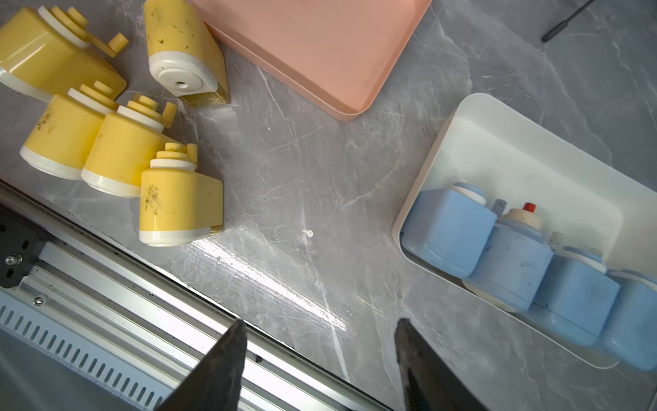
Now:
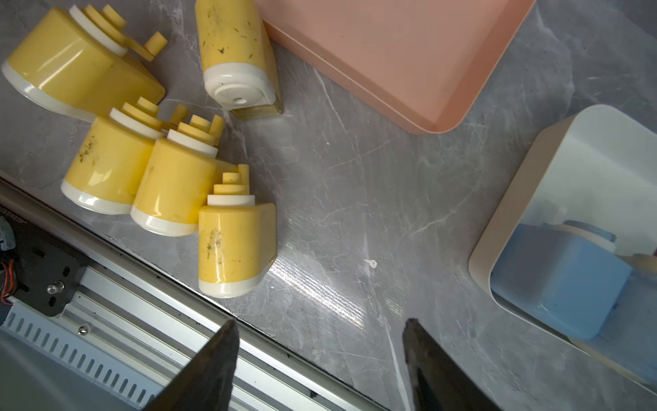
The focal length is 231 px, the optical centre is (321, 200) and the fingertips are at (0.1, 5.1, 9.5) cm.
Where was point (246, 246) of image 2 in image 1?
[181, 202]
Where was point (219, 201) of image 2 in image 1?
[160, 163]
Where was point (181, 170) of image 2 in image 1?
[127, 137]
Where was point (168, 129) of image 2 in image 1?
[118, 106]
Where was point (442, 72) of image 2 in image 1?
[364, 69]
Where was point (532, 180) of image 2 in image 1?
[433, 153]
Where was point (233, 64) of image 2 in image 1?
[171, 52]
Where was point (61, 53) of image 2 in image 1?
[30, 44]
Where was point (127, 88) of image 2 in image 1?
[88, 76]
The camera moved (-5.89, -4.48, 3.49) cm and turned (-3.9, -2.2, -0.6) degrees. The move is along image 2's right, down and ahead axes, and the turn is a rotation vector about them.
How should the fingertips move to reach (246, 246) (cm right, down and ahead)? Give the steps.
In image 1: (181, 202)
Lens distortion: small
Without the rotation = (181, 202) rotated by (3.9, 2.2, 0.6) degrees = (193, 185)
Shift in y = 185 - 246 = -61 px
Pixels from centre = 185 - 200 = -15 px
Depth = (focal length * move down - pixels from centre * move ahead) / shift = (231 * (-4.48) - (-15) * 3.49) / (-61) = (-1034.88 - (-52.35)) / (-61) = -982.53 / (-61) = 16.1 cm
Right of the camera ≈ -5.2 cm
Down from the camera ≈ 3.0 cm
From the fingertips = (right, down, depth) - fingertips = (-5.2, 3.0, 16.1) - (0.1, 5.1, 9.5) = (-5.3, -2.1, 6.6) cm
Between the fingers? no
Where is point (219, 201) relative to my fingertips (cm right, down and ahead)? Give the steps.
In image 1: (160, 163)
Lens distortion: small, but non-square pixels can throw off triangulation
Estimated depth ≈ 16.7 cm
Right of the camera = (x - centre x) * depth / focal length = (219 - 321) * 16.7 / 231 = -7.4 cm
Down from the camera = (y - centre y) * depth / focal length = (201 - 200) * 16.7 / 231 = 0.1 cm
From the fingertips = (right, down, depth) - fingertips = (-7.4, 0.1, 16.7) - (0.1, 5.1, 9.5) = (-7.5, -5.0, 7.2) cm
Between the fingers? no
